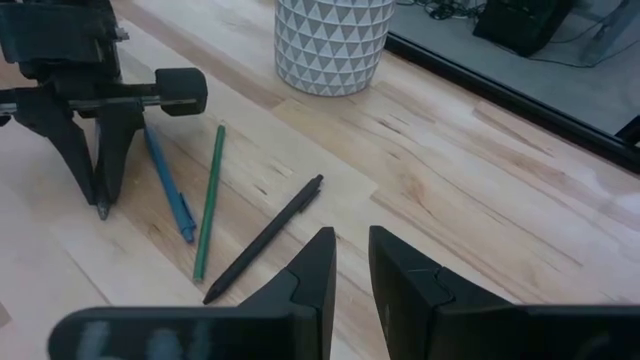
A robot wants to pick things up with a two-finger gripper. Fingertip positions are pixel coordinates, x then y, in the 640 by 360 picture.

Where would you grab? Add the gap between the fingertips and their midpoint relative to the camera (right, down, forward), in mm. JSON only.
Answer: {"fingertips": [[268, 205], [305, 226]], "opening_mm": 38, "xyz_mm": [-30, 30, 279]}

